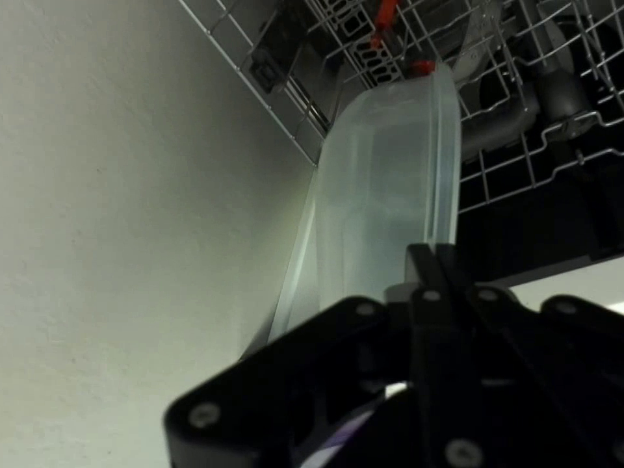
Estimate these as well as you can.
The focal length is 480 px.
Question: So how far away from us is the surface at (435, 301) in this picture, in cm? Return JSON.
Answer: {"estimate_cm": 12.3}

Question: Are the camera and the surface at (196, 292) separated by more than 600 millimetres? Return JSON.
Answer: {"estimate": false}

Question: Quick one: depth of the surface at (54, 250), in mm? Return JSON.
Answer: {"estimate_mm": 349}

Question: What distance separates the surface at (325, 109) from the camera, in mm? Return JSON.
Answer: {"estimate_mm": 594}

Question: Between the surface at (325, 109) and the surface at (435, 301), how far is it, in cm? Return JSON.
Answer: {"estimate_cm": 50.2}

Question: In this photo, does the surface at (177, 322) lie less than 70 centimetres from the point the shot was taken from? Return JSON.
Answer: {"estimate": true}

